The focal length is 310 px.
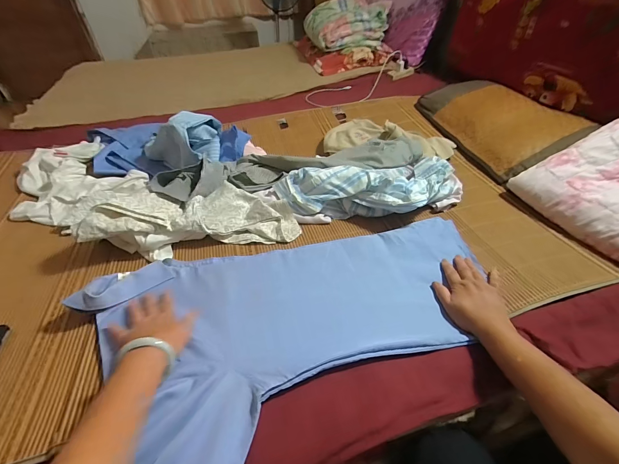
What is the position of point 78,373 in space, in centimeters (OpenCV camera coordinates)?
(-36.4, 22.2, 48.3)

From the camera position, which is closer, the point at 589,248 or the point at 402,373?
the point at 402,373

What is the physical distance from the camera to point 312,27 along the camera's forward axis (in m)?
1.784

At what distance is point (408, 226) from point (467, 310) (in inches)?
9.84

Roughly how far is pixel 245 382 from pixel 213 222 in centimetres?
36.4

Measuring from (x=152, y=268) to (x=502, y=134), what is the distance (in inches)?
39.31

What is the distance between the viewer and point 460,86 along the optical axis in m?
1.181

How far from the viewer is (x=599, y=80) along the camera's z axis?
932 millimetres

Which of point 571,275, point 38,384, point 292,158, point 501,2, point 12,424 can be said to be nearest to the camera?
point 12,424

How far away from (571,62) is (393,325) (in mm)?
1012

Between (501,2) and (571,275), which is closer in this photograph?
(571,275)

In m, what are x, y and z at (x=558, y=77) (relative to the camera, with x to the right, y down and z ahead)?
(0.791, -0.492, 0.975)

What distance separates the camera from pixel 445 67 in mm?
1451

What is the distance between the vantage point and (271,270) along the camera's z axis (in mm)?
628

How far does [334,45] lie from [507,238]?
1452 millimetres

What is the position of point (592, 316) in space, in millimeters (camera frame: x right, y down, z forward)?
(485, 145, 526)

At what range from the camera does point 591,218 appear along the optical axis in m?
0.661

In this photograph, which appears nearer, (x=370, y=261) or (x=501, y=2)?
(x=370, y=261)

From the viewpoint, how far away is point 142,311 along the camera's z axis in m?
0.543

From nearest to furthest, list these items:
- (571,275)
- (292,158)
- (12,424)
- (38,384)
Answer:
(12,424) → (38,384) → (571,275) → (292,158)

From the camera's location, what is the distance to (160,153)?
3.001 feet

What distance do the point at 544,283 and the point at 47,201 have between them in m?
1.160

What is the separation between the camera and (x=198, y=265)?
648 mm
